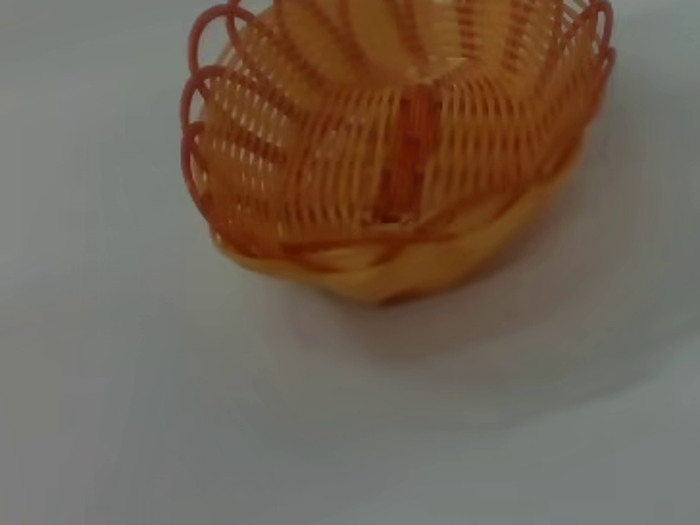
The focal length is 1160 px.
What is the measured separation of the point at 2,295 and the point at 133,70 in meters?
0.141

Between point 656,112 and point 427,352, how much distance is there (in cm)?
14.3

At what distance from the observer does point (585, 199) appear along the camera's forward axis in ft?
1.239

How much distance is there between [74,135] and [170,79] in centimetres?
4.8

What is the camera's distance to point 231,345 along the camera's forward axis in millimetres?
347

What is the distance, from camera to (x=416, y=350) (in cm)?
33.3

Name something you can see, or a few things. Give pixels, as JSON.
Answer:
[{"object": "basket", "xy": [399, 137]}]

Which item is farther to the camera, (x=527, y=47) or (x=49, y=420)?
(x=527, y=47)

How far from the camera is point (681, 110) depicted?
1.345 ft

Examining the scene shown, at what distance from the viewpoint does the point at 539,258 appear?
1.173 feet

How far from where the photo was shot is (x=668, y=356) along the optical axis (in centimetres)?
31.7

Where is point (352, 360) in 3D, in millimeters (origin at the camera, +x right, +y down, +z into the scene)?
(1, 28, 334)

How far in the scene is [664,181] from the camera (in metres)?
0.378

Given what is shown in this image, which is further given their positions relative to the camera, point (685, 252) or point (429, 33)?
point (429, 33)

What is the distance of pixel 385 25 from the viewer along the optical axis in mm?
408

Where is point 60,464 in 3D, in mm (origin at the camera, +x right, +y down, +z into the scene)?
(-76, 53, 320)

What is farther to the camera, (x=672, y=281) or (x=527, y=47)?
(x=527, y=47)

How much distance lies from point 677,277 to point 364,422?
0.105 meters
